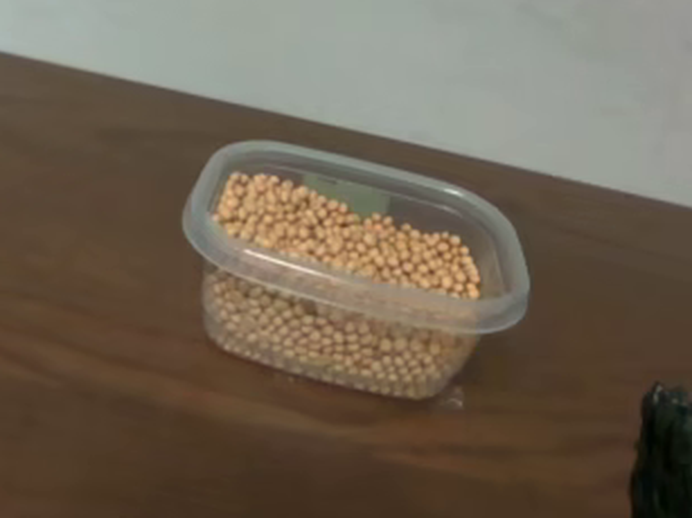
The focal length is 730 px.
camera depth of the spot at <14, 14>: 22 in.
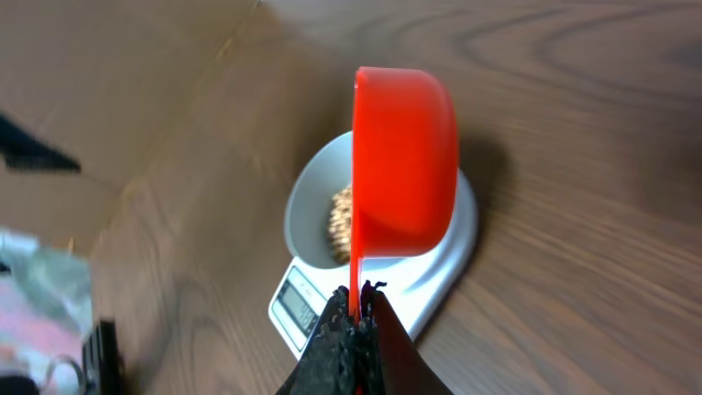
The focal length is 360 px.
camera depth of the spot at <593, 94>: 11 in.
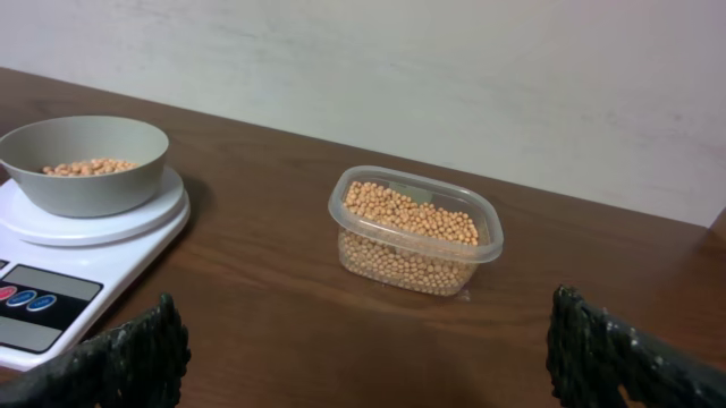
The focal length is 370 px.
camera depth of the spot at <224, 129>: 23 in.
